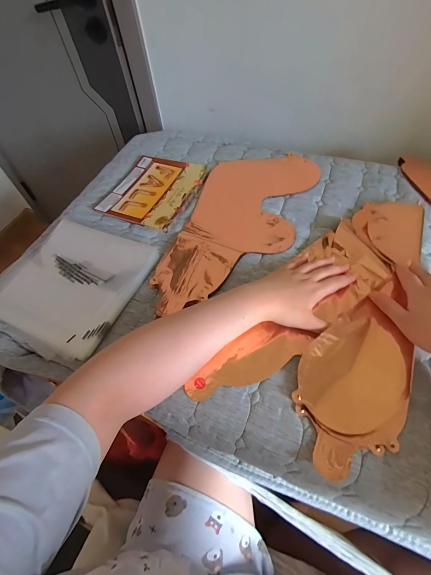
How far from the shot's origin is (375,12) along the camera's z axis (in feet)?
2.027

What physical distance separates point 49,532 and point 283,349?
11.94 inches

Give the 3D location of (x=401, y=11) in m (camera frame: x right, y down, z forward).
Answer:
(0.396, -0.588, 0.609)

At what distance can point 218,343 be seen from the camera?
371 millimetres

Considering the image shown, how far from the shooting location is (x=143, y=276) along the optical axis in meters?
0.469

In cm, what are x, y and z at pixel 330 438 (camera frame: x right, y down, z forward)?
(13.1, 17.2, 32.7)

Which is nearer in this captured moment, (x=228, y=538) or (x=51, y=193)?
(x=228, y=538)

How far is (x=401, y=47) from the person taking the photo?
64.9 centimetres

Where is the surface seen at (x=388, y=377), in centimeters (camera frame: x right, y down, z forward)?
(21.2, 11.0, 34.9)

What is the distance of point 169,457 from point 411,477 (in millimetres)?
378

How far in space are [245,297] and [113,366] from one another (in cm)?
18.3

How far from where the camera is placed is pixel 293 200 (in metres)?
0.559

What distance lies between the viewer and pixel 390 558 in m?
0.509

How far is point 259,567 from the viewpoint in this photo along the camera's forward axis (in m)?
0.467

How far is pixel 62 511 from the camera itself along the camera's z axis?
25.6 cm

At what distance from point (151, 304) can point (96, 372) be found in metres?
0.143

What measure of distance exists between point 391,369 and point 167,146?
25.67 inches

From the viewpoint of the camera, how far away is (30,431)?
10.92 inches

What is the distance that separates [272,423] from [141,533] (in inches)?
12.18

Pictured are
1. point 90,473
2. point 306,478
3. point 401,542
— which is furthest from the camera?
point 401,542

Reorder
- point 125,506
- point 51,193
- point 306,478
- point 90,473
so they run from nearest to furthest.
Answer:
point 90,473
point 306,478
point 125,506
point 51,193

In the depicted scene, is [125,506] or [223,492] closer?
[223,492]

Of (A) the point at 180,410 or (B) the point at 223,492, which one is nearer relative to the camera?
(A) the point at 180,410
